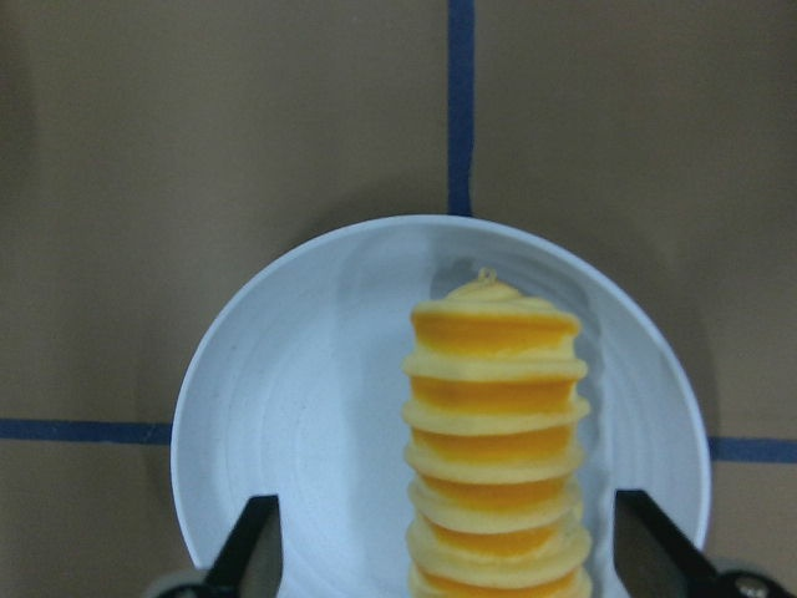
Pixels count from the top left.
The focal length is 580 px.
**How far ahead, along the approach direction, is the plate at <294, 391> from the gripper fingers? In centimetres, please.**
8.3 centimetres.

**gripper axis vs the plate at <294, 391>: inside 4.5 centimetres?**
No.

